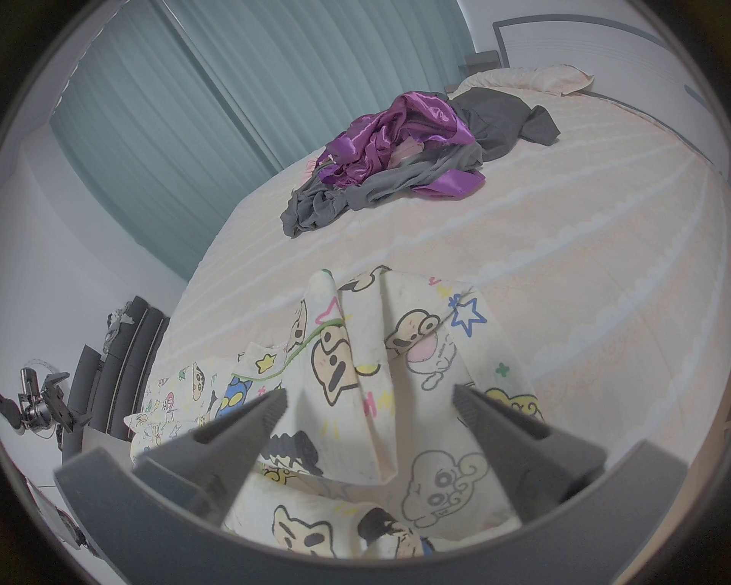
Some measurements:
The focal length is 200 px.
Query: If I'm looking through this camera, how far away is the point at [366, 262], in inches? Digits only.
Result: 8.2
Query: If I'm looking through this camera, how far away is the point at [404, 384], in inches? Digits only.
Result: 4.7
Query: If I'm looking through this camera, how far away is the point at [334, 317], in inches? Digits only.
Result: 4.0
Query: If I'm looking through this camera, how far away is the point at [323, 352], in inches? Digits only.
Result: 3.8
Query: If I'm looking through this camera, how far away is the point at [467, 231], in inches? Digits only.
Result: 6.9
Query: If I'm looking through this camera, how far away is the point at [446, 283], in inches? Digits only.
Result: 5.1
